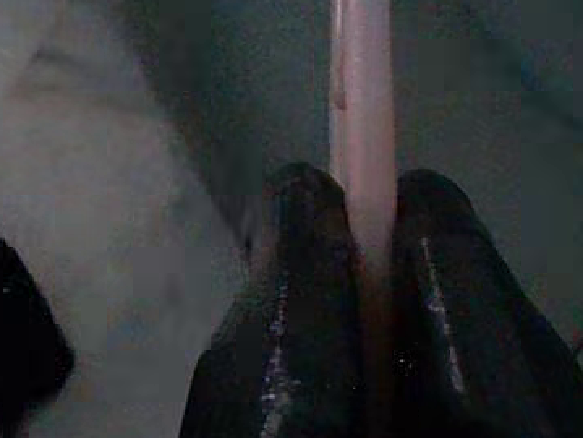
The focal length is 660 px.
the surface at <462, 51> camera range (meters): 0.442
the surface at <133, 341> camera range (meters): 0.701
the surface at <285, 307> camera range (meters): 0.063
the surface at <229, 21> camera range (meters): 0.458
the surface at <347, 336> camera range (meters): 0.063
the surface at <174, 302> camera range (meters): 0.728
